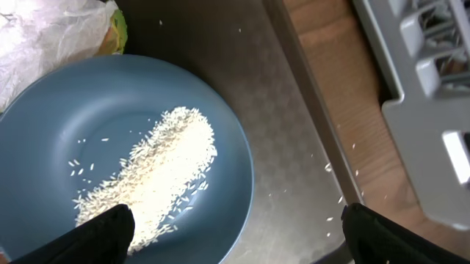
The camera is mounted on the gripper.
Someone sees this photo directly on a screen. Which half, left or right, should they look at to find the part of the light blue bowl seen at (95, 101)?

Left.

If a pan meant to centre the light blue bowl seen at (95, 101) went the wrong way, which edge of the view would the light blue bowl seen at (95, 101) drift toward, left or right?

Left.

